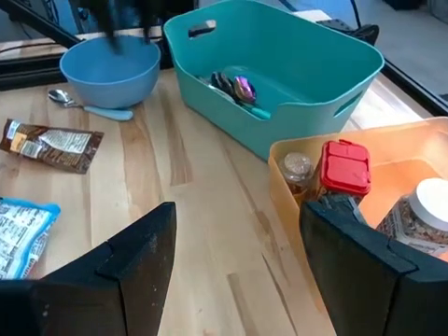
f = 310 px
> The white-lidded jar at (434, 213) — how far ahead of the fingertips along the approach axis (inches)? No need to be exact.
Looks like 4 in.
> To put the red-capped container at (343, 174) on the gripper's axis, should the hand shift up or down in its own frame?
To aim directly at the red-capped container at (343, 174), the end effector must shift, in its own frame, down.
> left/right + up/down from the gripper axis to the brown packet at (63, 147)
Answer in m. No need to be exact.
To center the brown packet at (63, 147) on the tool axis, the gripper moves 0.22 m to the left and 0.07 m down.
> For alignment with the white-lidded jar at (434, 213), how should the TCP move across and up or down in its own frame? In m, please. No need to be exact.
To line the gripper up with the white-lidded jar at (434, 213) in its own frame, it should move 0.16 m to the right and 0.06 m down.
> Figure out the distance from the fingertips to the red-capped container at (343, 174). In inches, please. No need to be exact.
It measures 9 in.
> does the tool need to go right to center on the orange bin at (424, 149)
yes
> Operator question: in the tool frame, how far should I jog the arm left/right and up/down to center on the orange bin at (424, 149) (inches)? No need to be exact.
In the gripper frame, pointing the fingers straight at the orange bin at (424, 149) calls for a shift of 11 in to the right and 3 in down.
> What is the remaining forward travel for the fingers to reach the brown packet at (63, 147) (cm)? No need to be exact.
The brown packet at (63, 147): 30 cm.
